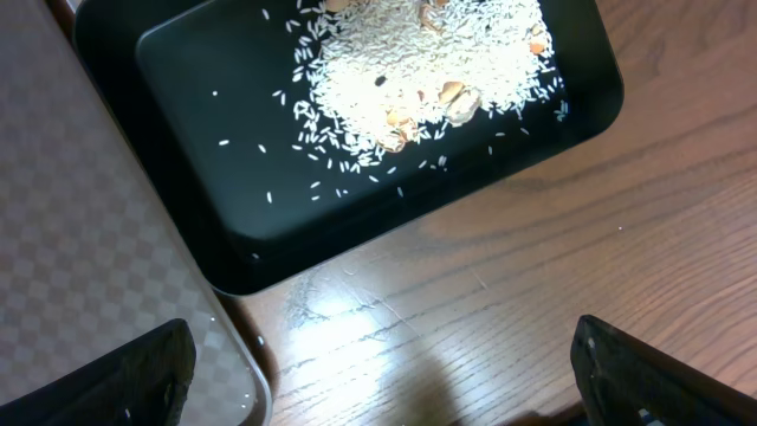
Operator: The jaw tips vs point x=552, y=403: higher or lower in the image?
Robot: higher
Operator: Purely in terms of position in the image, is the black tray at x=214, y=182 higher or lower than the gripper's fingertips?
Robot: higher
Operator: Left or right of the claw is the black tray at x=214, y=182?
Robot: left
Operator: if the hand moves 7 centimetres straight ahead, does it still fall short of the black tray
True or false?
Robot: true
